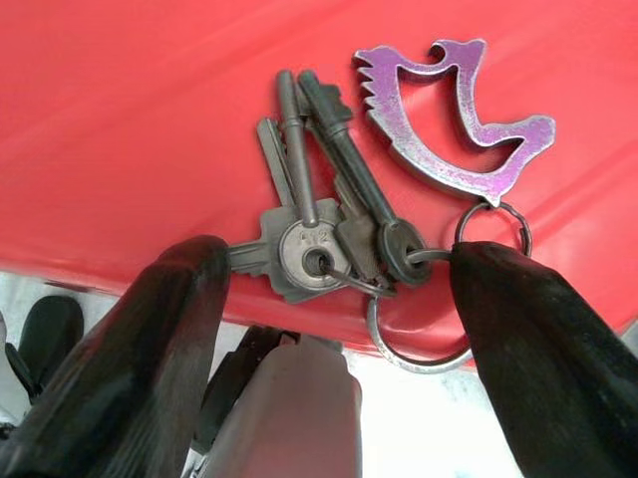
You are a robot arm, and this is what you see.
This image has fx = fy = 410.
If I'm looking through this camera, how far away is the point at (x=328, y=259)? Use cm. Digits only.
10.6

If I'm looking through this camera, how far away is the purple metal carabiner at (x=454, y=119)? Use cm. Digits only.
11.5

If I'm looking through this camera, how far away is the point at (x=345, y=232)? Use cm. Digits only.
10.0

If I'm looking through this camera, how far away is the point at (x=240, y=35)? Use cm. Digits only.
11.7

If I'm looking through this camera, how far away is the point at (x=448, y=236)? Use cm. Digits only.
10.2

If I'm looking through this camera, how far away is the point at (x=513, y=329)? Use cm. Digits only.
7.0

